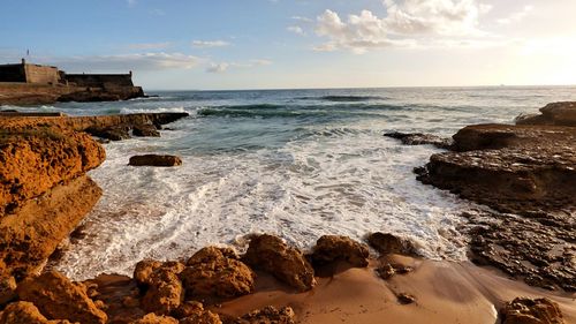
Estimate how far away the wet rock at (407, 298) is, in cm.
399.4
